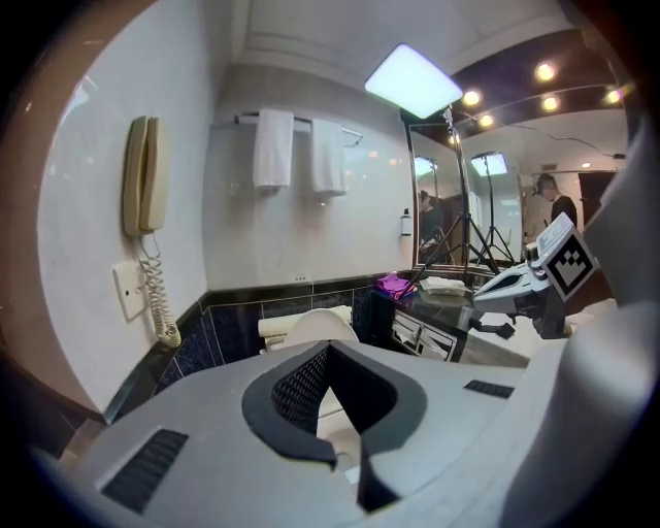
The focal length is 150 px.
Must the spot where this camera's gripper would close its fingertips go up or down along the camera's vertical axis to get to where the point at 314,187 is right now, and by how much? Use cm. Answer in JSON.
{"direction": "up", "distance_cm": 35.8}

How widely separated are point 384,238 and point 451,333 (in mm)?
582

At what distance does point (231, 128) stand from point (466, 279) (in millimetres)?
1511

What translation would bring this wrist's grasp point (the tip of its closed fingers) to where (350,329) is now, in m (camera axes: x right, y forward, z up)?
(0.087, 0.471, -0.215)

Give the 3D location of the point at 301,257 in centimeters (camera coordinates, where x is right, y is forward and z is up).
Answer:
(-10.9, 69.0, 1.9)

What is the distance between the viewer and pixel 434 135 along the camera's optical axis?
3.030ft

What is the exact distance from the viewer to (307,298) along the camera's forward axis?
725 millimetres

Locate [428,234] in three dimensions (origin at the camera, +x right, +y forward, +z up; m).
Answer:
(0.747, 1.011, 0.196)

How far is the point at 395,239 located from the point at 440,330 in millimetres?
568

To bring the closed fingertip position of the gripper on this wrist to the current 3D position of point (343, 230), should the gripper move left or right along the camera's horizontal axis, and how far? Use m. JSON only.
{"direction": "right", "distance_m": 0.080}

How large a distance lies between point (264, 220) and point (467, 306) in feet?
3.222

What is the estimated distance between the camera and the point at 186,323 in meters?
0.339

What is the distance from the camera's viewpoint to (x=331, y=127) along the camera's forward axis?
58.2 cm

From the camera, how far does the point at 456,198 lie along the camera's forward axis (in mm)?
1055

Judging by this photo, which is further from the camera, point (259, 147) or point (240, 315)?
point (240, 315)

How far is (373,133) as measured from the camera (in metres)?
0.757

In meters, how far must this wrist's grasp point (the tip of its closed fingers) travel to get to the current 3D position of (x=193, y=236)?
0.597

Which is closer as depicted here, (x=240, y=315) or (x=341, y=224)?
(x=240, y=315)

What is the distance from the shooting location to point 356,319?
2.794 feet

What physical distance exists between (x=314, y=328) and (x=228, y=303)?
380 mm

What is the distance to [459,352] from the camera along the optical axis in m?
0.406

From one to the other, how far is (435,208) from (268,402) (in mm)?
1395

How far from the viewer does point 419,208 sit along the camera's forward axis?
3.114 ft

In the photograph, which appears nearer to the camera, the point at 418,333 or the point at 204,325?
the point at 204,325

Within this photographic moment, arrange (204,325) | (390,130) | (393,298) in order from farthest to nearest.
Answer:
(390,130)
(393,298)
(204,325)

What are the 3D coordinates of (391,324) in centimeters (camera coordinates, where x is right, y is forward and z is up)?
(33.3, 73.0, -32.2)

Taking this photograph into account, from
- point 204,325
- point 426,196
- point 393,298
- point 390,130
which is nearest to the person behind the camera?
point 204,325
